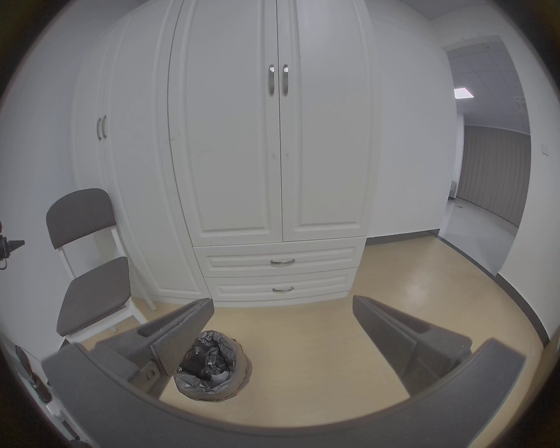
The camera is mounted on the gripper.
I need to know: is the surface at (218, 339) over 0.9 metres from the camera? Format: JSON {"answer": false}
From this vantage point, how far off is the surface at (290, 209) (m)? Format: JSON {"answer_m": 0.575}
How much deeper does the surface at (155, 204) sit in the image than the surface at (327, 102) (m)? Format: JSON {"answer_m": 0.099}
